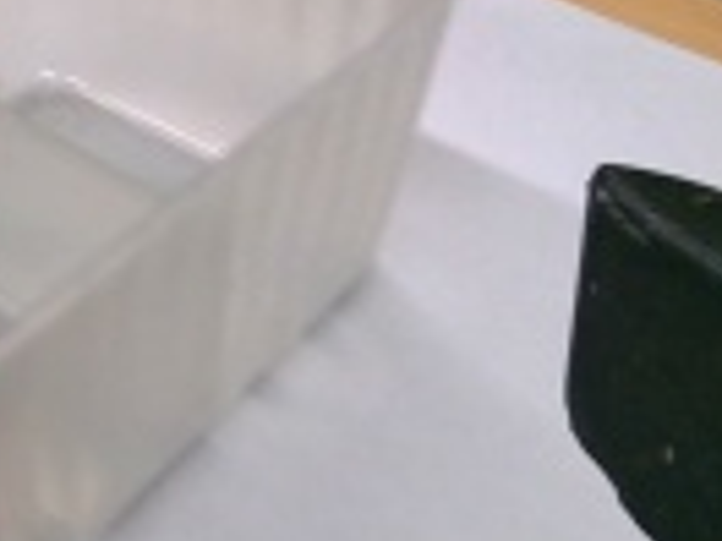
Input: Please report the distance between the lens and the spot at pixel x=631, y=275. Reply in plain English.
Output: From the look of it, the spot at pixel x=631, y=275 is 96mm from the camera.
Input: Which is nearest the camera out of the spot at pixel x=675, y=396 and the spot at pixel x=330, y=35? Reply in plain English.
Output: The spot at pixel x=675, y=396 and the spot at pixel x=330, y=35 differ in depth, and the closer of them is the spot at pixel x=675, y=396.
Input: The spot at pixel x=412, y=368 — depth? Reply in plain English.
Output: The distance between the camera and the spot at pixel x=412, y=368 comes out to 310mm.
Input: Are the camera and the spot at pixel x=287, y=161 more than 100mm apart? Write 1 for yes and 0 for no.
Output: 1
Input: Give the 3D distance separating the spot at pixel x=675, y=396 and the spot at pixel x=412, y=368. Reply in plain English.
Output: The straight-line distance between the spot at pixel x=675, y=396 and the spot at pixel x=412, y=368 is 219mm.
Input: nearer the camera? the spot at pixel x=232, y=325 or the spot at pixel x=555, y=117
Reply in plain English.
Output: Between the spot at pixel x=232, y=325 and the spot at pixel x=555, y=117, the lens is nearest to the spot at pixel x=232, y=325.
